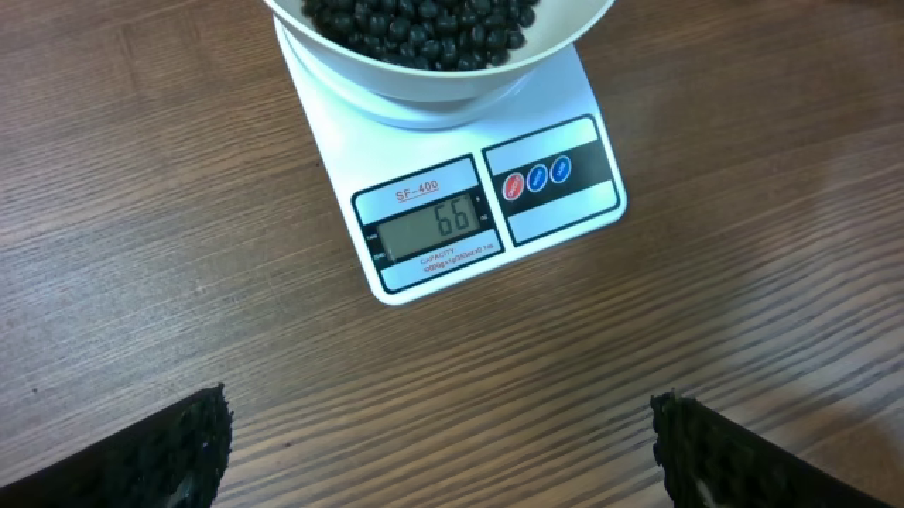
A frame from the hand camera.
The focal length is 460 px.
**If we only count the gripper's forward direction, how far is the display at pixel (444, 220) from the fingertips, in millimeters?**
154 mm

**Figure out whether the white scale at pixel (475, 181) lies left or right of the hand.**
Right

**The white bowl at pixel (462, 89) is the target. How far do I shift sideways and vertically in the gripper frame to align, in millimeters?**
Right 4 mm / up 52 mm

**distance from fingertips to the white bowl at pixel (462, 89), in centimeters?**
12.8 cm

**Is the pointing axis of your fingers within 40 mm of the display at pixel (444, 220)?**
Yes

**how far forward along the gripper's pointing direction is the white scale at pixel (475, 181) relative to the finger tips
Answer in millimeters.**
164 mm

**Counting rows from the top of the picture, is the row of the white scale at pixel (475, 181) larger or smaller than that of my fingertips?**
Smaller

